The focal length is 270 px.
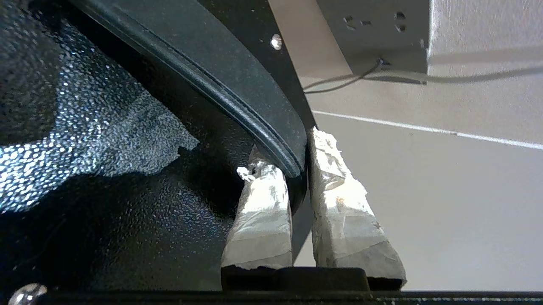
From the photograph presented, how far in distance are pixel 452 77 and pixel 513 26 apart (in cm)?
9.5

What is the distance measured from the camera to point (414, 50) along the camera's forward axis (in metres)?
0.27

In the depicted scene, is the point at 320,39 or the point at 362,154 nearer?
the point at 320,39

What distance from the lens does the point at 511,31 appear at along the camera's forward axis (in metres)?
0.21

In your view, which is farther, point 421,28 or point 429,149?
point 429,149

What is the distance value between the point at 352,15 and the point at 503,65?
0.15 metres

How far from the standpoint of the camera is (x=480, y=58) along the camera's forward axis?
25.3cm

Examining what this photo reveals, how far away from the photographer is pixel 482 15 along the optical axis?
0.20 m

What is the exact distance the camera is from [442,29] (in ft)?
0.76

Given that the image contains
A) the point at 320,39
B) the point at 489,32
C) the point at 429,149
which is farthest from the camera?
the point at 429,149

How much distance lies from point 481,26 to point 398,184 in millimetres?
348

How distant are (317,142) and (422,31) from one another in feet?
0.66

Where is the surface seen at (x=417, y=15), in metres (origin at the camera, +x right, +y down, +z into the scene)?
(0.123, -0.116, 0.223)

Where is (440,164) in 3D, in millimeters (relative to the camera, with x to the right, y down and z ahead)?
(304, 19, 479)

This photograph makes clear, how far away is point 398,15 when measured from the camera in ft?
0.76

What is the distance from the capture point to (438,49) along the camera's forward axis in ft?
0.85

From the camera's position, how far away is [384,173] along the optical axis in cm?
53.6

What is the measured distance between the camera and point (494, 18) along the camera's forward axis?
20.4cm

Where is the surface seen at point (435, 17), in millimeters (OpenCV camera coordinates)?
(137, -113, 221)

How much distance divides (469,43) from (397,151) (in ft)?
1.00

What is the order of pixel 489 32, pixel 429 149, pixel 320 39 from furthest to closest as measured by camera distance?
pixel 429 149
pixel 320 39
pixel 489 32

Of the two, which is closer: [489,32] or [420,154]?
[489,32]

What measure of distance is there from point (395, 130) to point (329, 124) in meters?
0.13
